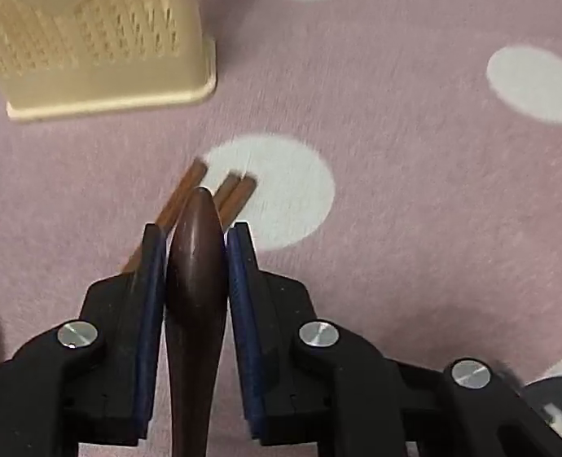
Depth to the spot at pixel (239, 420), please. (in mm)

183 millimetres

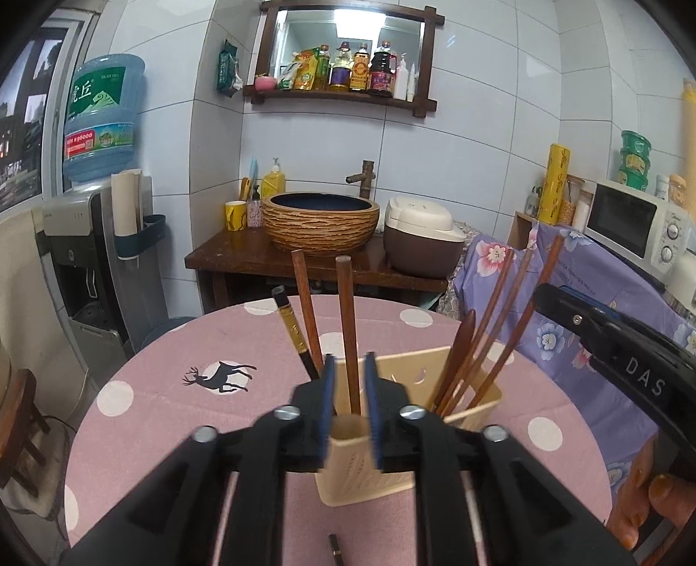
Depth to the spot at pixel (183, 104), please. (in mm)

566 millimetres

